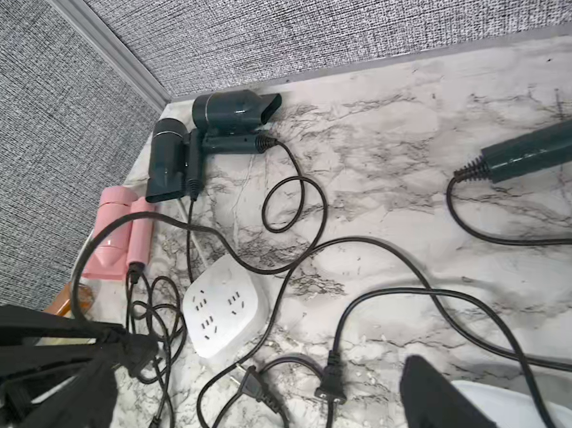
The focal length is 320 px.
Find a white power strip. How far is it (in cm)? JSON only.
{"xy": [225, 304], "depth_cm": 39.2}
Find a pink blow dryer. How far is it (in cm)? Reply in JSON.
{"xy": [122, 252], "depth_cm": 55.0}
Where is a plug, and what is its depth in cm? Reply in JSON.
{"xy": [331, 392], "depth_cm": 29.3}
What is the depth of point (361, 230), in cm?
37.9
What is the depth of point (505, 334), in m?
0.245
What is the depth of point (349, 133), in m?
0.462
